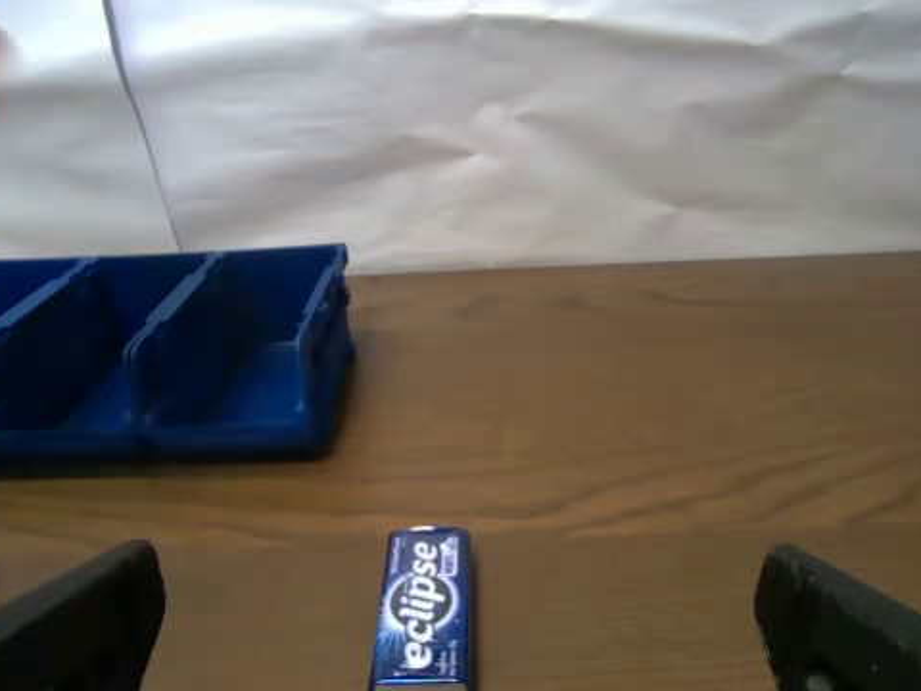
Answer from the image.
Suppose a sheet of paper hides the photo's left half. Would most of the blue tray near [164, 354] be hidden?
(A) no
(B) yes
B
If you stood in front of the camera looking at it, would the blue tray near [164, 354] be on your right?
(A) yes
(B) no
A
